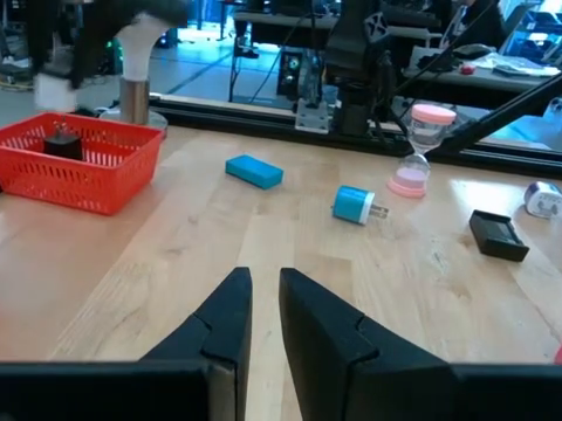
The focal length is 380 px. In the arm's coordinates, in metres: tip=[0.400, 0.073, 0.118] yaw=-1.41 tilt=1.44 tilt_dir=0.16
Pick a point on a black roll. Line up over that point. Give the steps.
Black roll: pixel (62, 144)
Going straight down, the gripper lands: below the picture
Offset right in the picture ≈ -0.182 m
Offset up in the picture ≈ 0.296 m
Picture right, in the arm's axes = (cos(yaw), sin(yaw)) = (cos(-1.41), sin(-1.41)) = (0.160, -0.987)
Picture up, in the arm's axes = (-sin(yaw), cos(yaw)) = (0.987, 0.160)
Move = offset right × picture right + offset up × picture up = -0.182 × (0.160, -0.987) + 0.296 × (0.987, 0.160) = (0.263, 0.227) m
New position = tip + move = (0.400, 0.073) + (0.263, 0.227) = (0.663, 0.300) m
Distance to move = √(0.263² + 0.227²) = 0.347 m
Lined up to begin with (within 0.02 m)? 0.347 ≥ 0.02, so no
